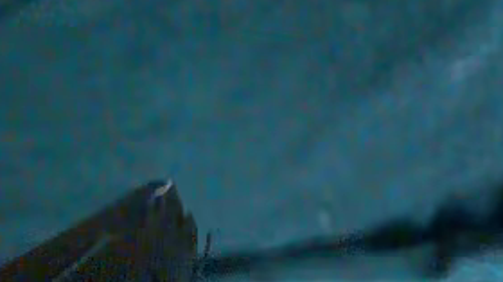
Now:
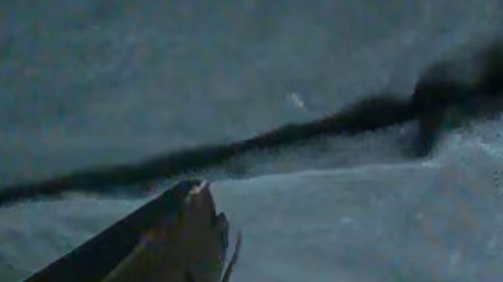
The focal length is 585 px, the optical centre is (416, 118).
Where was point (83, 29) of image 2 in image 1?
[135, 142]
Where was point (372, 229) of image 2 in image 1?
out of view
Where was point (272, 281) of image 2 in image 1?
out of view
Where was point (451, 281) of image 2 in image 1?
out of view
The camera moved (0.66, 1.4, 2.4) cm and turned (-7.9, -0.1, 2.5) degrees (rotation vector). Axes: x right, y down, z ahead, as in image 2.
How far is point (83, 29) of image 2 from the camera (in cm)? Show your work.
Same point in image 1: (135, 142)
Lens distortion: small
Without the rotation = (135, 142) rotated by (7.9, 0.1, -2.5) degrees = (135, 73)
Parallax in x = 135 - 83 = 52 px
Pixels from centre = 135 - 416 = -281 px
Depth = (focal length × move right - pixels from centre × move ahead) / parallax = (585 × 0.66 - (-281) × 2.4) / 52 = (386.1 - (-674.4)) / 52 = 1060.5 / 52 = 20.4 cm
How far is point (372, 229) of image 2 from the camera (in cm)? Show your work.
Same point in image 1: out of view, so can't triangulate
Estimated depth ≈ 20.5 cm
